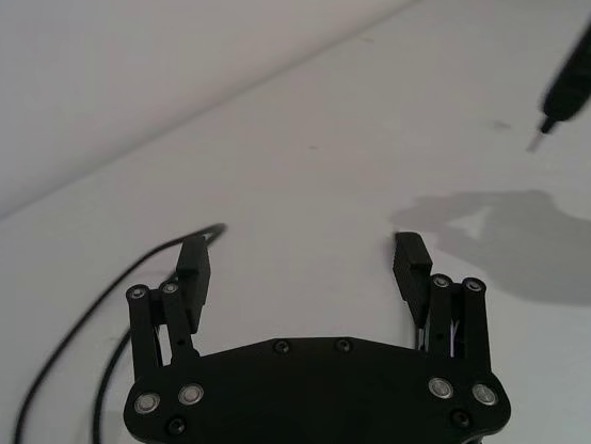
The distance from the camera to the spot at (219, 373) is 4.2 in.
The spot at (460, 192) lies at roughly 15.4 in from the camera.
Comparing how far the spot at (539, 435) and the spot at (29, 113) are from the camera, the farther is the spot at (29, 113).
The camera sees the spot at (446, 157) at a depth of 17.1 in.
